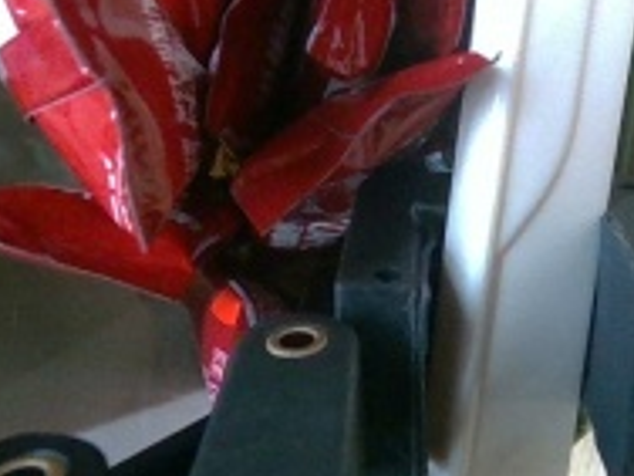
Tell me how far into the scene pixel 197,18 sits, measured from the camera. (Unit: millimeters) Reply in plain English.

91 millimeters from the camera.

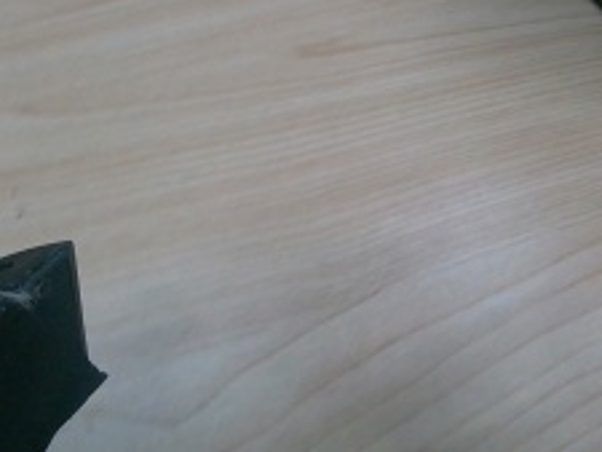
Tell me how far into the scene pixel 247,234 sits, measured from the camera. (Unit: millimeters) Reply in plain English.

159 millimeters from the camera.

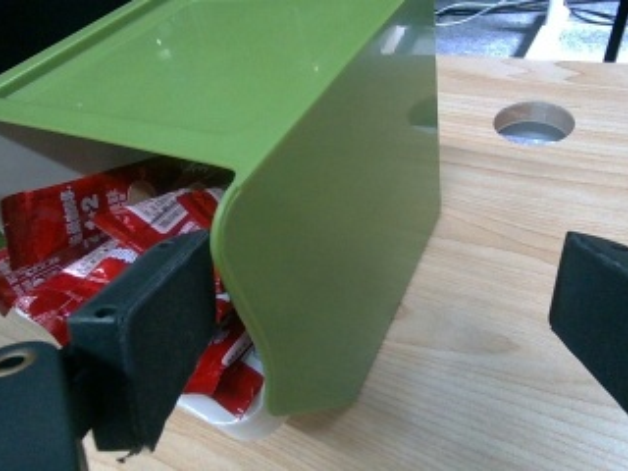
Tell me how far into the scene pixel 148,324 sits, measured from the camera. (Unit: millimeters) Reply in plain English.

69 millimeters from the camera.

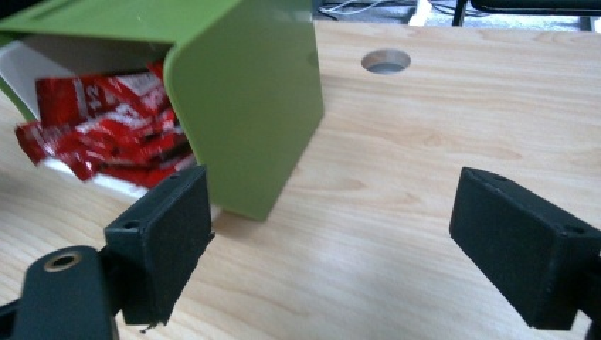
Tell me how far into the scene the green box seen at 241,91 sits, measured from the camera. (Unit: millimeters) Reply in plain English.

154 millimeters from the camera.

